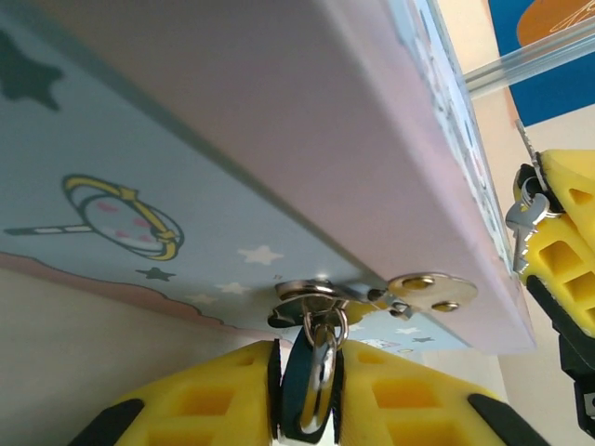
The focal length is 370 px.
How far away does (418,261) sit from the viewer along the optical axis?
0.208 ft

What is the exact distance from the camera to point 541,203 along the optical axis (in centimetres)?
11.8

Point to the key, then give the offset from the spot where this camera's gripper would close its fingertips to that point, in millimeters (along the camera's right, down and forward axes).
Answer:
[522, 216], offset (74, -37, 29)

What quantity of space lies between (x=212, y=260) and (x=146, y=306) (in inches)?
1.28

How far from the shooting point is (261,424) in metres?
0.064

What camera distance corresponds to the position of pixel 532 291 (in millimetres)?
131

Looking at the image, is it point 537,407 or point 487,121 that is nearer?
point 537,407

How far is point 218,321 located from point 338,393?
0.117ft

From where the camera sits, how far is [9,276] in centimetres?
6.6

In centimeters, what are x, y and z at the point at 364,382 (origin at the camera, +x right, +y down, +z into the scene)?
(1.3, 3.0, 6.9)

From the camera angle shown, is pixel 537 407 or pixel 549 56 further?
pixel 549 56

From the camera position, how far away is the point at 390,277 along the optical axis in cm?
6.9

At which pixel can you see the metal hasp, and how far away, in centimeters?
(423, 291), 7.2 centimeters

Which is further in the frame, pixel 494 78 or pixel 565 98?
pixel 494 78

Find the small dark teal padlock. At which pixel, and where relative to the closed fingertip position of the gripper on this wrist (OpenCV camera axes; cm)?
(297, 383), offset (-0.2, -0.1, -1.7)

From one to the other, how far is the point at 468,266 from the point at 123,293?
7.0cm

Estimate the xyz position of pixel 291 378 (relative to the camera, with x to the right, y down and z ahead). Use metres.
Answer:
(-0.001, 0.033, 0.076)

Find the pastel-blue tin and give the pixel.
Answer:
(187, 139)

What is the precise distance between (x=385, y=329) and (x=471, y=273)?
0.048m

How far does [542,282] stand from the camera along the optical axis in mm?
128

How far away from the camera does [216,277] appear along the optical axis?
70 millimetres
